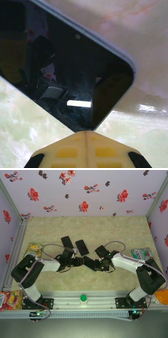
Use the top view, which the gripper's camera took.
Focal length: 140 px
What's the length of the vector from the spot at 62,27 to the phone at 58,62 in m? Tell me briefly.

That's roughly 0.024 meters.

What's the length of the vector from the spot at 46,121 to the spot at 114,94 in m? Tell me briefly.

That's roughly 0.081 meters.

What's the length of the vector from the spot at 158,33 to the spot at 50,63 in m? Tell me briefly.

That's roughly 0.073 meters.

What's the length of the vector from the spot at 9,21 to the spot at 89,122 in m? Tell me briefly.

That's roughly 0.095 meters.

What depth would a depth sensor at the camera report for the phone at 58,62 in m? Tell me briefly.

The depth is 0.096 meters.

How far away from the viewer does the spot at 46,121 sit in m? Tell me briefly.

0.140 meters, roughly.

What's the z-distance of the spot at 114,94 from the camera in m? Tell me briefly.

0.093 meters from the camera.

